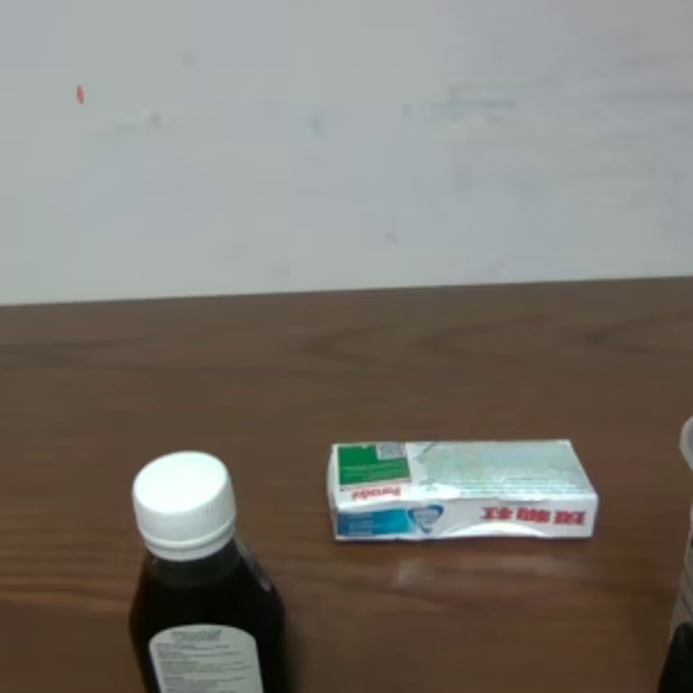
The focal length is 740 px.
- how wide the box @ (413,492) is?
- 4.6 centimetres, roughly.
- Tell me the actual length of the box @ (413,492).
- I'd put the box @ (413,492) at 11.9 centimetres.
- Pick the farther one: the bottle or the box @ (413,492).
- I think the box.
